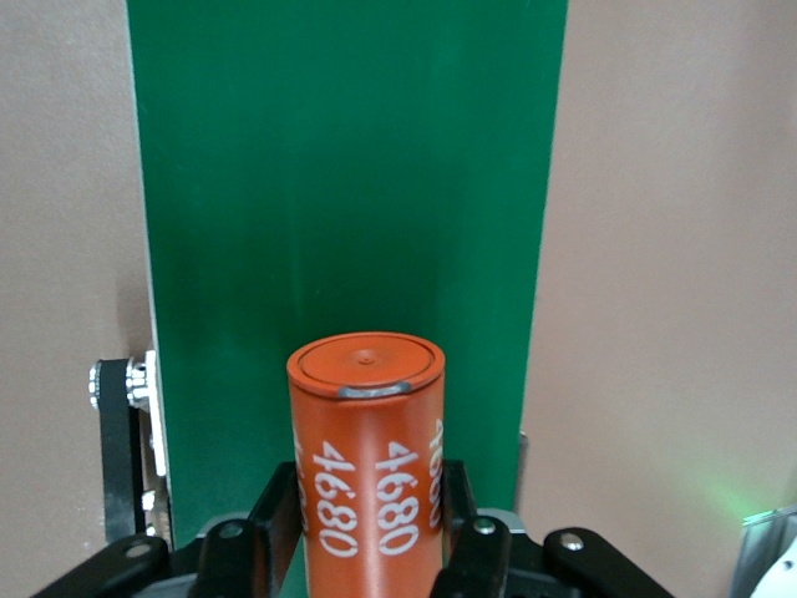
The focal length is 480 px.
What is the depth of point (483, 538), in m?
0.110
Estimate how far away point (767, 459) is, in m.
0.429
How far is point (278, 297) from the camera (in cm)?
17.2
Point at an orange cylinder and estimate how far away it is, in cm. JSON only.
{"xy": [366, 389], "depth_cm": 12.6}
